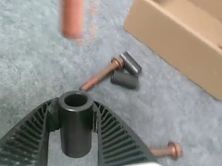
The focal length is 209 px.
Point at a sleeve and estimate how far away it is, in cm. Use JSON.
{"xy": [74, 135], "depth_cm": 12.0}
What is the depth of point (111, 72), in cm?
29.0
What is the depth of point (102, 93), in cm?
27.7
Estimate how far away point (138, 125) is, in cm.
26.4
